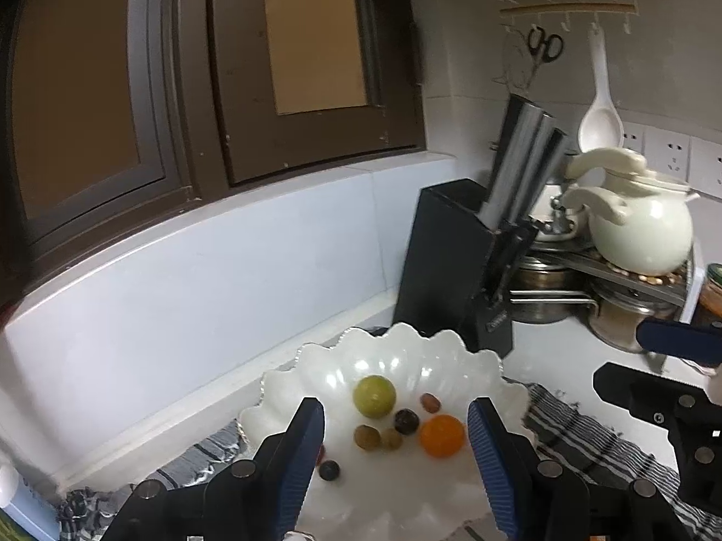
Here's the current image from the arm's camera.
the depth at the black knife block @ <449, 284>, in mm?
About 381 millimetres from the camera.
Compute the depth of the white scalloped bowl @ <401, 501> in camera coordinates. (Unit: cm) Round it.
It's roughly 28 centimetres from the lens.
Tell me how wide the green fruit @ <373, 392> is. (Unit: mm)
46 millimetres
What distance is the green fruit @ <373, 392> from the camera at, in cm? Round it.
Approximately 36 centimetres.
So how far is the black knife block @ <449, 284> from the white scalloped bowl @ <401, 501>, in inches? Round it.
9 inches
